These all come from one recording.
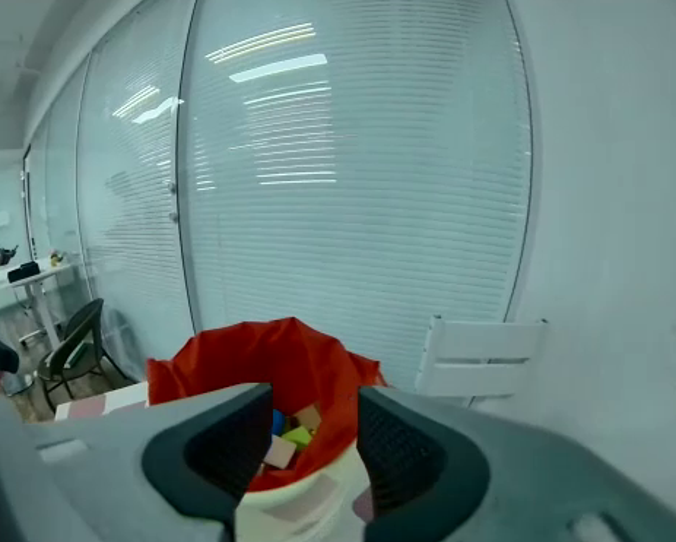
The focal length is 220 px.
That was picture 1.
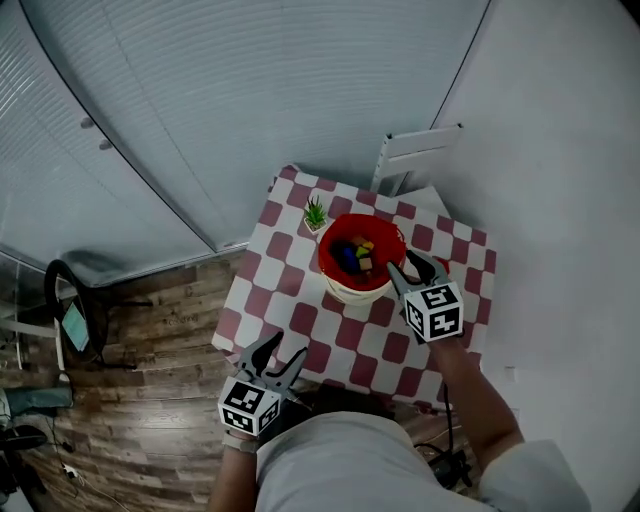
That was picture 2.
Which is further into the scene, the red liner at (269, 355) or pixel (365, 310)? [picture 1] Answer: pixel (365, 310)
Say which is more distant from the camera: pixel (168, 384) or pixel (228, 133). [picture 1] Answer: pixel (228, 133)
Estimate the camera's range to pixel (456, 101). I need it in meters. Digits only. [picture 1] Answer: 0.439
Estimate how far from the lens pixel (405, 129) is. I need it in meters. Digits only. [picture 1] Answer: 0.489
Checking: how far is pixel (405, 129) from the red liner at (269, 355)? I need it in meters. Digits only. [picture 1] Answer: 0.569
